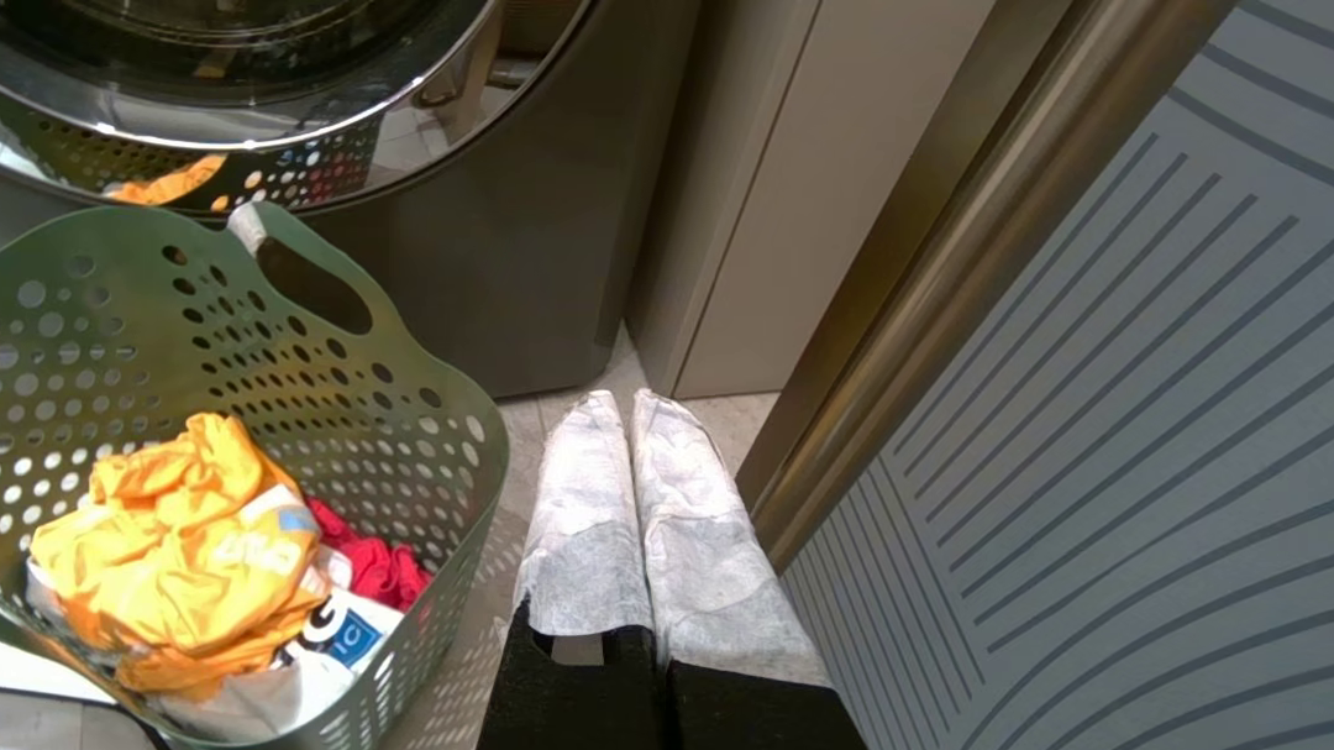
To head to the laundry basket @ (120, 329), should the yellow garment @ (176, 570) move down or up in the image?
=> up
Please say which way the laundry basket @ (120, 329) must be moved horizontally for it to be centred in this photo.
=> right
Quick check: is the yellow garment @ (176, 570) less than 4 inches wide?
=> no
